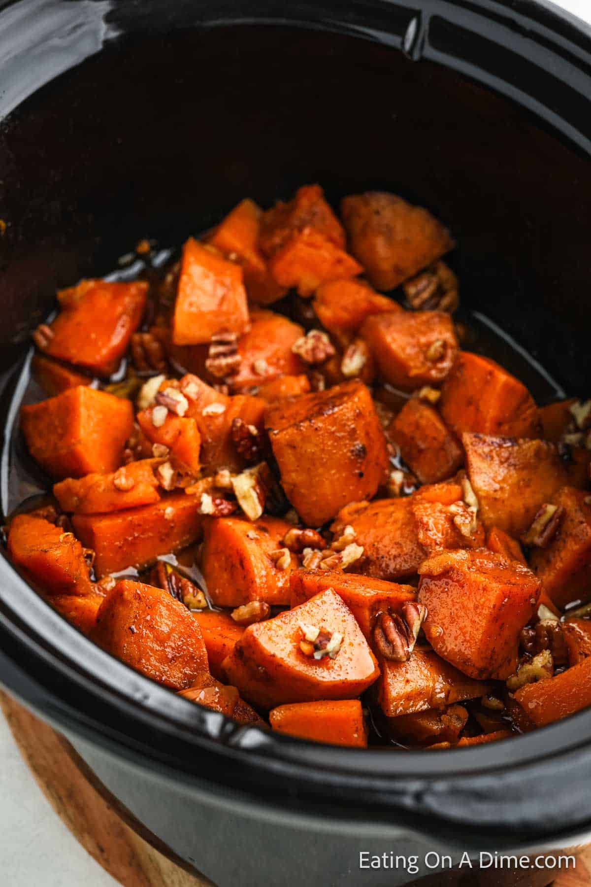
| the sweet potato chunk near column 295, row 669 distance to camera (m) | 0.423 |
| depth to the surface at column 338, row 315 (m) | 0.565 |
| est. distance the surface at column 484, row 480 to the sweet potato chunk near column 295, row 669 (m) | 0.120 |
